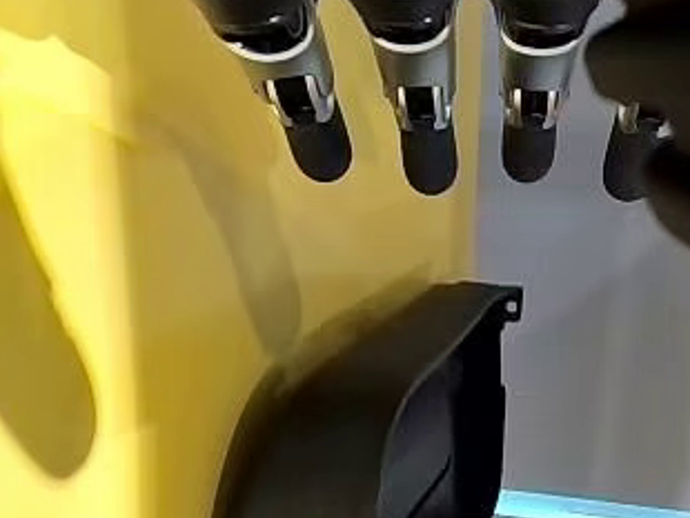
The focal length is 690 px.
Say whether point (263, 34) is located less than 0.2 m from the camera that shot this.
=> Yes
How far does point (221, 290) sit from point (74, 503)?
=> About 0.07 m
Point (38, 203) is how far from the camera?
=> About 0.14 m
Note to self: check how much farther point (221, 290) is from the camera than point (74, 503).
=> About 0.05 m
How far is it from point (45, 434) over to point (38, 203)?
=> About 0.04 m
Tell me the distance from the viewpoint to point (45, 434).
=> About 0.14 m
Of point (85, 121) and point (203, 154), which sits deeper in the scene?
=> Point (203, 154)
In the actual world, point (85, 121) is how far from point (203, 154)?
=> About 0.04 m
